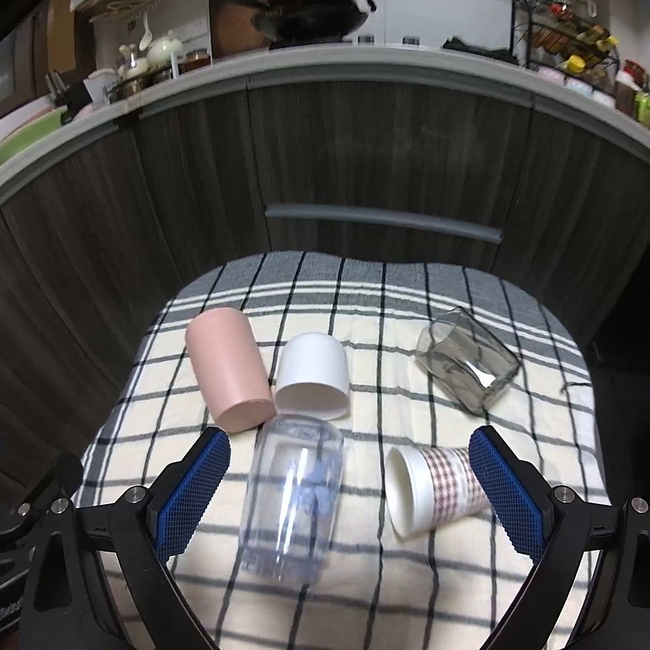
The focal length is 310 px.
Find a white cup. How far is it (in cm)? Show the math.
Location: (314, 369)
Opposite edges: (277, 370), (349, 379)
Size in the image = sqrt((349 - 277)^2 + (379 - 370)^2) = 73 px
Physical size ≈ 6.3 cm
Depth = focal length * physical size / size in the image = 310 * 6.3 / 73 = 26.8 cm
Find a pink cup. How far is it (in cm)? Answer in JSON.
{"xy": [230, 369], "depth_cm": 25.5}
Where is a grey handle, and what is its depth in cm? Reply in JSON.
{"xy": [384, 220], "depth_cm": 67.8}
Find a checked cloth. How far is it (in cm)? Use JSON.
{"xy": [374, 320], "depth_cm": 37.4}
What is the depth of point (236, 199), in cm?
70.0
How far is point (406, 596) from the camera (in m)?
0.180
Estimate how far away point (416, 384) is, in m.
0.316
